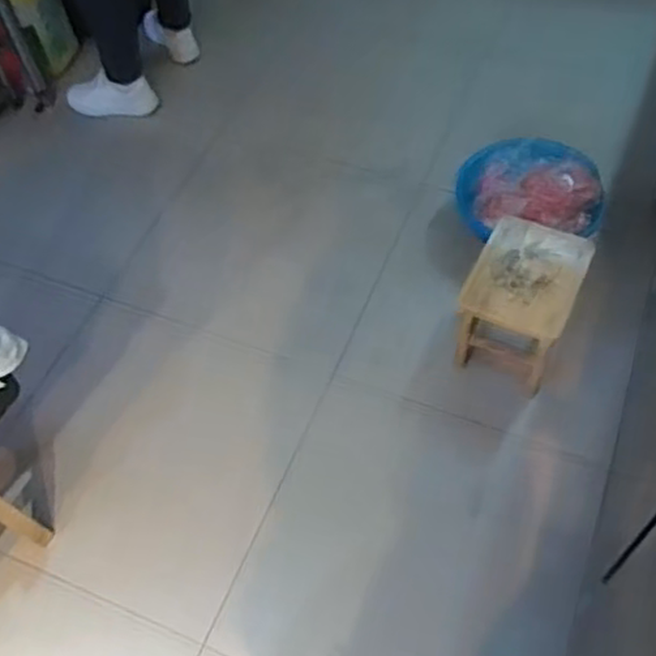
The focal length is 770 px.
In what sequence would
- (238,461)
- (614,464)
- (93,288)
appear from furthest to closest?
(93,288)
(238,461)
(614,464)

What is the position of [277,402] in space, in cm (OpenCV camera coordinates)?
(-11.0, 16.1, 166.3)

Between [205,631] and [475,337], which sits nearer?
[205,631]

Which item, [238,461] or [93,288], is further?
[93,288]

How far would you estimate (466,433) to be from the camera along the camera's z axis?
1.61 meters

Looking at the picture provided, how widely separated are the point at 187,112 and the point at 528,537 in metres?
1.48

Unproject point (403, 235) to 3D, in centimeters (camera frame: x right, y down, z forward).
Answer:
(19.1, -23.3, 193.3)

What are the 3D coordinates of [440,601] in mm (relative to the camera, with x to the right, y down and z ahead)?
(204, 498, 1391)

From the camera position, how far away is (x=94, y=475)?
5.157 ft

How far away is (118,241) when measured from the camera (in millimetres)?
1930

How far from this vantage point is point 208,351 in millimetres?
1761

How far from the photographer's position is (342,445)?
5.226 feet

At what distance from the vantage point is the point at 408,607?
4.573 ft

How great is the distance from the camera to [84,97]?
7.177ft

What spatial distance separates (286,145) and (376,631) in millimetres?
1331

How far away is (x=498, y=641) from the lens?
4.357 feet

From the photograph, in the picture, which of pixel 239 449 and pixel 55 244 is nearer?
pixel 239 449

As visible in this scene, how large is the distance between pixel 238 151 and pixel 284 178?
164 millimetres

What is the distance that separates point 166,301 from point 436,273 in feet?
2.12

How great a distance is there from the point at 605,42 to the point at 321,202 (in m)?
1.00

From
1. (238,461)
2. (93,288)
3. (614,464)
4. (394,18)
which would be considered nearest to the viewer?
(614,464)

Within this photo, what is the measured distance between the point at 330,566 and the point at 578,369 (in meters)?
0.69

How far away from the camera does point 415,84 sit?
2320mm
